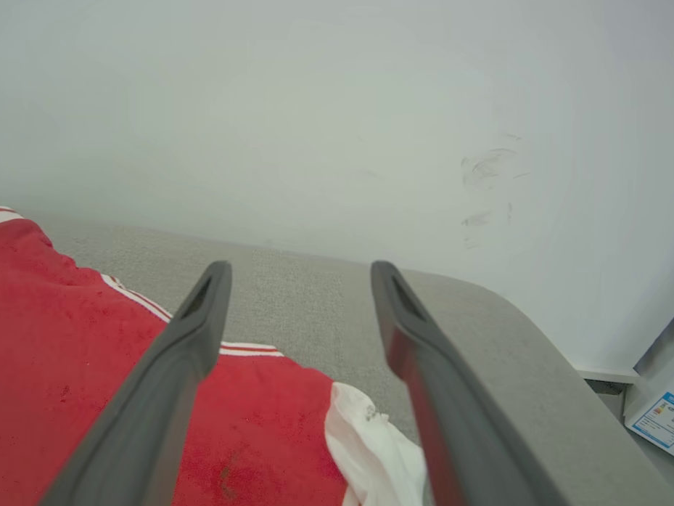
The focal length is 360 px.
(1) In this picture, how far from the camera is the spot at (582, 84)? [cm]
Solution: 55.4 cm.
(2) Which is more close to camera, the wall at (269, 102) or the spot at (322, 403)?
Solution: The spot at (322, 403).
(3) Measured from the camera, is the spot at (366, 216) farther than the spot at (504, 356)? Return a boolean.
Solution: True
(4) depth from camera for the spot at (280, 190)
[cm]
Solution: 59.0 cm.
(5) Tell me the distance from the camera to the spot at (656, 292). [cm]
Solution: 76.6 cm.
